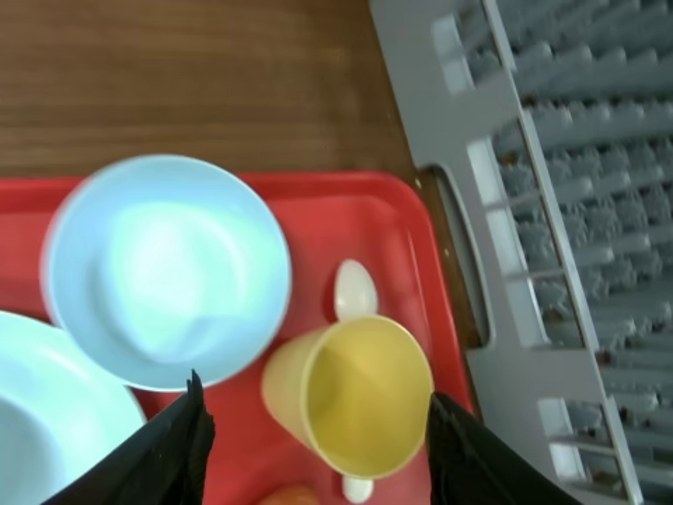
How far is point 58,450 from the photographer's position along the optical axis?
0.222 meters

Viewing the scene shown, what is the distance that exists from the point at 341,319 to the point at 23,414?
18.6cm

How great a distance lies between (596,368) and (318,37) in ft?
1.000

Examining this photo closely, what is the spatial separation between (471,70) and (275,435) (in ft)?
0.925

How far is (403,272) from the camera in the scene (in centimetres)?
34.8

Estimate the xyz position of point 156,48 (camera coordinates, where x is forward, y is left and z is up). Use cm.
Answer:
(29.0, 11.7, 13.3)

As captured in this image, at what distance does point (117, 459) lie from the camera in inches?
2.50

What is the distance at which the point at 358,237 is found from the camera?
0.334m

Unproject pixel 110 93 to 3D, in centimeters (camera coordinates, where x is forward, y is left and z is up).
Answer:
(27.1, 13.8, 9.7)

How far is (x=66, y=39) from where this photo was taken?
0.264m

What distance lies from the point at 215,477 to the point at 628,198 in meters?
0.467

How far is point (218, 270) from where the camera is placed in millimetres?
279

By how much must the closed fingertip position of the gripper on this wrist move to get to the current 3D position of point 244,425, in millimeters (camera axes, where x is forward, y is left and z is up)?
(176, 51, -70)

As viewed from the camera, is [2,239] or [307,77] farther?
[307,77]

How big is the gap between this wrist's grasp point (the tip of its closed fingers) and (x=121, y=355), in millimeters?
172

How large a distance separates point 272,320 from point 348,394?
0.216 feet

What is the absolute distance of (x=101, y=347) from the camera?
221 mm

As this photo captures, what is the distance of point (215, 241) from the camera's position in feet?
0.921

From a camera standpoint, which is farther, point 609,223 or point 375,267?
point 609,223

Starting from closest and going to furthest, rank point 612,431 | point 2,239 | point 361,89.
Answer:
point 2,239
point 612,431
point 361,89

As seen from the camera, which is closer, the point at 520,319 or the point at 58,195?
the point at 58,195

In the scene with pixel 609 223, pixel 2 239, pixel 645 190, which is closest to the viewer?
pixel 2 239

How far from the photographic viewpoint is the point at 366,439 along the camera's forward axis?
0.780ft

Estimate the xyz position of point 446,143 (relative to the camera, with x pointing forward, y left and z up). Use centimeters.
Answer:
(34.7, -8.3, 8.2)

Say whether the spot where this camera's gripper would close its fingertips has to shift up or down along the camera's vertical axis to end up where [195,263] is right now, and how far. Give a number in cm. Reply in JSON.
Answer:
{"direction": "up", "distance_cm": 2.8}

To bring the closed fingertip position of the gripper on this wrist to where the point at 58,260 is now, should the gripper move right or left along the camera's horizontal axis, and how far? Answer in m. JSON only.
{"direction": "left", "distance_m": 0.123}

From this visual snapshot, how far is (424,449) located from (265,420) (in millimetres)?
124
